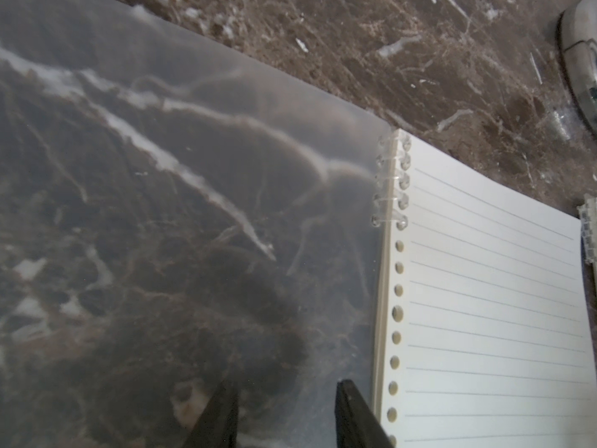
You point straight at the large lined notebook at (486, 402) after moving 10 cm to the right and 5 cm down.
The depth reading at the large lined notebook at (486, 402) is 14 cm.
